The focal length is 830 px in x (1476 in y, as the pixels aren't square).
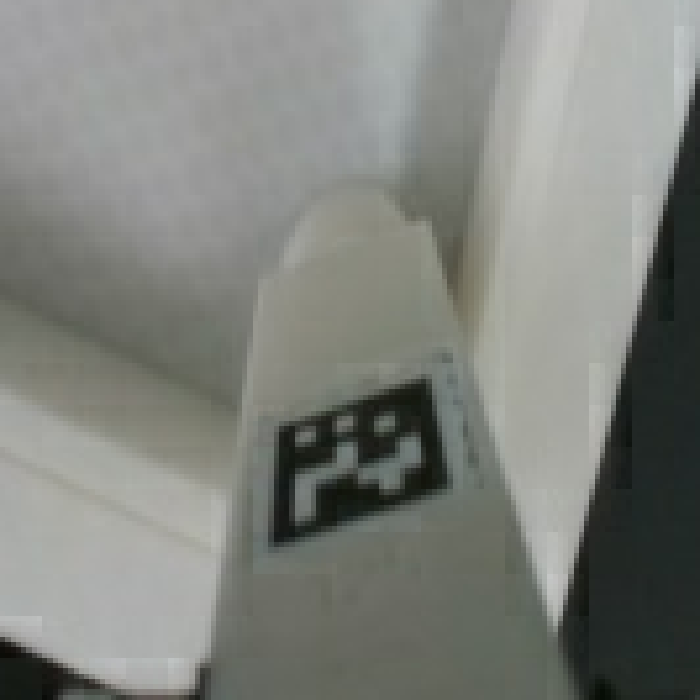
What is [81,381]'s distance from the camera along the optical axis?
0.540 feet

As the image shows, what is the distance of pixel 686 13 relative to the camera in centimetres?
14.3

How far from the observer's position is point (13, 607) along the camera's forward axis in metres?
0.157

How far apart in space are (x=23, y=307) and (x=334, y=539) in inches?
4.56

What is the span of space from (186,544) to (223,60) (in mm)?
54

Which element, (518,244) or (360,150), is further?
(360,150)

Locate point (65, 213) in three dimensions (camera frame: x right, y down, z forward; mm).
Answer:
(-58, -16, 170)

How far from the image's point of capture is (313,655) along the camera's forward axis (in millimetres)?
70

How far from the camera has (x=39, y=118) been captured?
0.167 metres

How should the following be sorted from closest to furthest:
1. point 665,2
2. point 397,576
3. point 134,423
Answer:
point 397,576
point 665,2
point 134,423

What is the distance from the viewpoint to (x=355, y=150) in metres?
0.170

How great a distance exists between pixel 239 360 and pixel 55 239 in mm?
40

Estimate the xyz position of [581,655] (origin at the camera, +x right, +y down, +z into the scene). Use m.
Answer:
(0.054, 0.040, 0.196)

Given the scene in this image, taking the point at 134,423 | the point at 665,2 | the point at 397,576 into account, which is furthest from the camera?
the point at 134,423

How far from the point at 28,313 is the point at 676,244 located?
137 mm

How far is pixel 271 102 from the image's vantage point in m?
0.168

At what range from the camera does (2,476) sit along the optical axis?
0.153m

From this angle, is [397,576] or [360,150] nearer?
[397,576]

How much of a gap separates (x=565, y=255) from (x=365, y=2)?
0.049 m

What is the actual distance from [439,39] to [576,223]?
3.7 cm

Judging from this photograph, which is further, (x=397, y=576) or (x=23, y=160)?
(x=23, y=160)

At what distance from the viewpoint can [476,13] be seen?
0.546ft

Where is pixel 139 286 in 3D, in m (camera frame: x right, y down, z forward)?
(-0.044, -0.007, 0.174)
